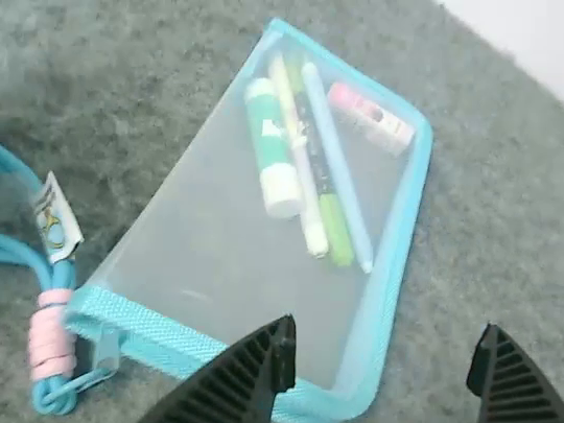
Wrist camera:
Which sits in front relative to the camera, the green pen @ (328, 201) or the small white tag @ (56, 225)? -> That would be the small white tag.
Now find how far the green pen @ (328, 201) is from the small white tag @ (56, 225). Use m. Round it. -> About 0.13 m.
